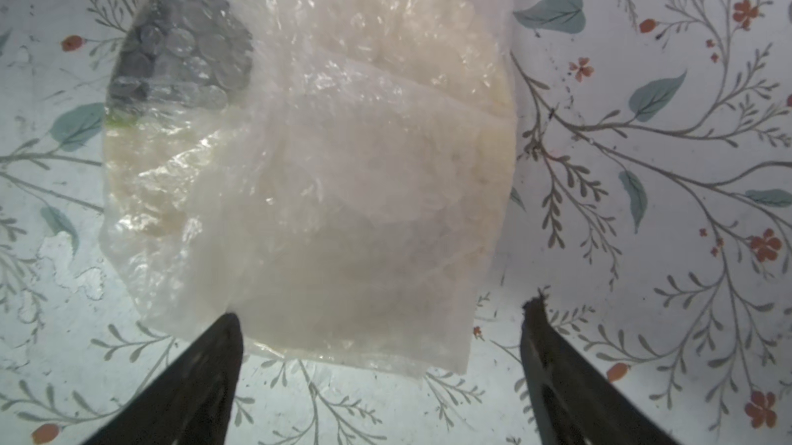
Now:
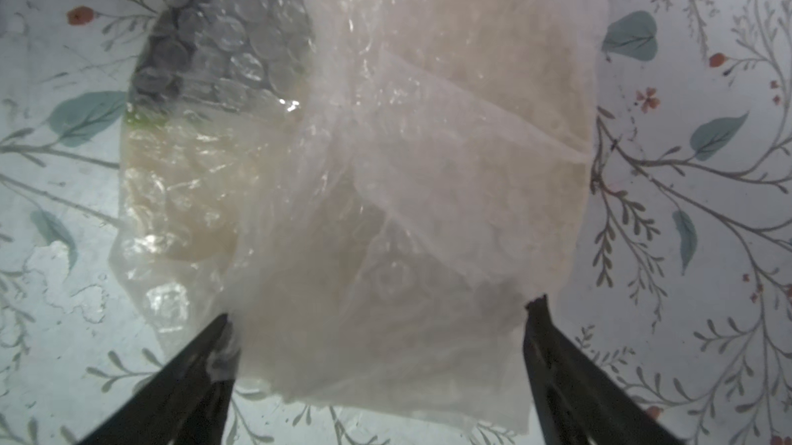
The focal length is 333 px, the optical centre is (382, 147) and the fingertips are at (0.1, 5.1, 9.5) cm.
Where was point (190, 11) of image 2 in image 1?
[149, 27]
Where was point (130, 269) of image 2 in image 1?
[112, 243]
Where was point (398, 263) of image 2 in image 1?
[337, 226]
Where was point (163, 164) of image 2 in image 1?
[135, 156]
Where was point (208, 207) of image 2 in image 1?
[174, 189]
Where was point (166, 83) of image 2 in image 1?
[134, 88]
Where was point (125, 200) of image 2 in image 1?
[107, 189]
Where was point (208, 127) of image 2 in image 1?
[169, 122]
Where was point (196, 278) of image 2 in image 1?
[162, 249]
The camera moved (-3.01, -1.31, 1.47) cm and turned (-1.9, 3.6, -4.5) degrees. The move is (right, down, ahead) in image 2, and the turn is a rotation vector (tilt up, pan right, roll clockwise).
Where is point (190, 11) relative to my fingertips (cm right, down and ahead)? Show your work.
In image 1: (149, 27)
Lens distortion: small
With the camera's turn undone = (149, 27) rotated by (1.9, -3.6, 4.5) degrees = (124, -12)
Disparity in x = 124 - 190 = -66 px
Pixels from centre = 124 - 382 = -258 px
Depth = (focal length * move right - pixels from centre * move ahead) / disparity = (333 * (-3.01) - (-258) * 1.47) / (-66) = (-1002.33 - (-379.26)) / (-66) = -623.07 / (-66) = 9.4 cm
Right of the camera ~ -5.4 cm
Down from the camera ~ -3.6 cm
From the fingertips = (right, down, depth) - fingertips = (-5.4, -3.6, 9.4) - (0.1, 5.1, 9.5) = (-5.5, -8.7, -0.1) cm
If I closed now, would that point be between the fingertips? no
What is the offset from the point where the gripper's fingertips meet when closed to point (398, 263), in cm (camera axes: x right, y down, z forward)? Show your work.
In image 1: (337, 226)
Lens distortion: small
With the camera's turn undone = (337, 226) rotated by (1.9, -3.6, 4.5) degrees = (310, 211)
Disparity in x = 310 - 398 = -88 px
Pixels from centre = 310 - 382 = -72 px
Depth = (focal length * move right - pixels from centre * move ahead) / disparity = (333 * (-3.01) - (-72) * 1.47) / (-88) = (-1002.33 - (-105.84)) / (-88) = -896.49 / (-88) = 10.2 cm
Right of the camera ~ 0.5 cm
Down from the camera ~ 3.3 cm
From the fingertips = (right, down, depth) - fingertips = (0.5, 3.3, 10.2) - (0.1, 5.1, 9.5) = (0.4, -1.8, 0.7) cm
If I closed now, would that point be between the fingertips? maybe
